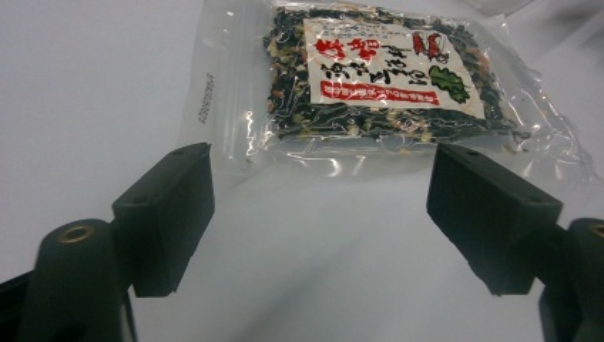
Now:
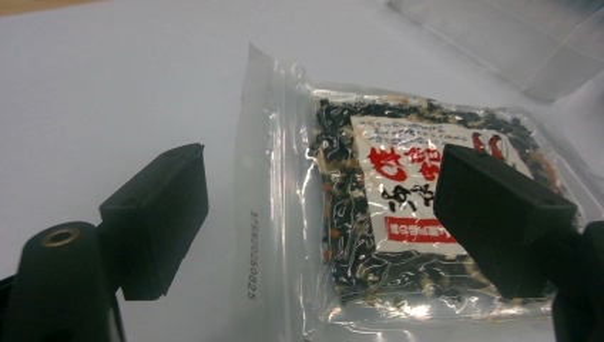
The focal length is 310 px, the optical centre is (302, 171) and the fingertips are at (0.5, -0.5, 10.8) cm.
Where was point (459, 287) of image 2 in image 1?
[379, 130]
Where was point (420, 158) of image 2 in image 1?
[361, 46]
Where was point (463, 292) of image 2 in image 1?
[382, 134]
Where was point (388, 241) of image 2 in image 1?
[321, 97]
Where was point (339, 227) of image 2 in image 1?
[282, 89]
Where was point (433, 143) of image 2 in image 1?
[374, 36]
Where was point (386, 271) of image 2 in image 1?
[317, 116]
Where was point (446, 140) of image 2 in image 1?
[387, 35]
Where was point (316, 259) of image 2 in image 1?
[260, 109]
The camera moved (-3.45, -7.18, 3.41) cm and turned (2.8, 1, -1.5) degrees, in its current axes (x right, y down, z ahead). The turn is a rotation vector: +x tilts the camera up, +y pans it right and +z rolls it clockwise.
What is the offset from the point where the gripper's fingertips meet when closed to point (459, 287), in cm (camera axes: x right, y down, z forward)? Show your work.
In image 1: (379, 130)
Lens distortion: small
Corrected for the turn = (379, 130) rotated by (-2.8, -1, 1.5) degrees = (374, 147)
Parallax in y = 147 − 287 = -140 px
Pixels from centre = 147 − 171 = -24 px
Depth = (focal length × move down − pixels from centre × move ahead) ÷ parallax = (310 × (-7.18) − (-24) × 3.41) ÷ (-140) = (-2225.8 − (-81.84)) ÷ (-140) = -2143.96 ÷ (-140) = 15.3 cm
Right of the camera = (x − centre x) × depth ÷ focal length = (459 − 302) × 15.3 ÷ 310 = 7.7 cm
Down from the camera = (y − centre y) × depth ÷ focal length = (287 − 171) × 15.3 ÷ 310 = 5.7 cm
From the fingertips = (right, down, depth) − fingertips = (7.7, 5.7, 15.3) − (0.5, -0.5, 10.8) = (7.2, 6.2, 4.5) cm
Between the fingers? no
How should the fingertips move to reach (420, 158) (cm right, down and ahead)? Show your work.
In image 1: (361, 46)
Lens distortion: small
Corrected for the turn = (361, 46) rotated by (-2.8, -1, 1.5) degrees = (357, 65)
Parallax in y = 65 − 158 = -93 px
Pixels from centre = 65 − 171 = -106 px
Depth = (focal length × move down − pixels from centre × move ahead) ÷ parallax = (310 × (-7.18) − (-106) × 3.41) ÷ (-93) = (-2225.8 − (-361.46)) ÷ (-93) = -1864.34 ÷ (-93) = 20.0 cm
Right of the camera = (x − centre x) × depth ÷ focal length = (420 − 302) × 20.0 ÷ 310 = 7.6 cm
Down from the camera = (y − centre y) × depth ÷ focal length = (158 − 171) × 20.0 ÷ 310 = -0.8 cm
From the fingertips = (right, down, depth) − fingertips = (7.6, -0.8, 20.0) − (0.5, -0.5, 10.8) = (7.1, -0.3, 9.2) cm
Between the fingers? no
